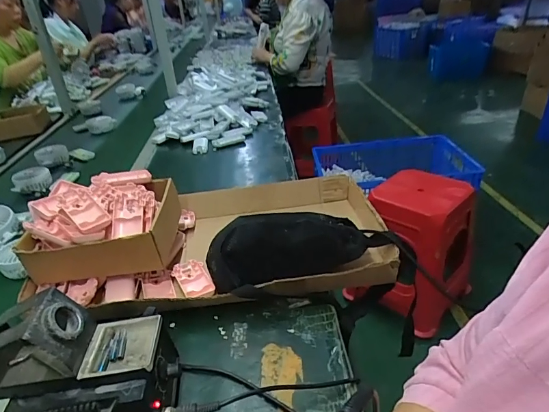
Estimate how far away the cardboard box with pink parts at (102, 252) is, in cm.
64.2
